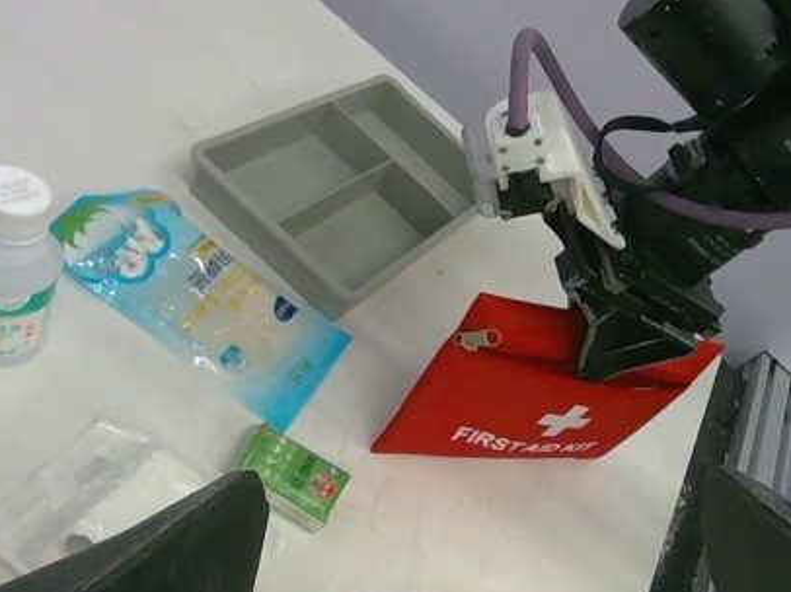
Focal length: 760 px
<question>How far must the fingertips go to be at the white bottle at 4,259 in cm? A rough figure will do. Don't use digits.</question>
<answer>twenty-eight centimetres</answer>
<question>The red first-aid pouch at 499,396 — how far ahead of the fingertips along the approach axis in cm? A rough figure will do. Don't use digits.</question>
<answer>nineteen centimetres</answer>
<question>How far does the hand need to go straight ahead to be even with the blue packet at 135,250 in cm? A rough figure will do. Don't use digits.</question>
<answer>twenty-six centimetres</answer>
<question>Left or right of the gripper: the blue packet at 135,250?</question>
<answer>left</answer>
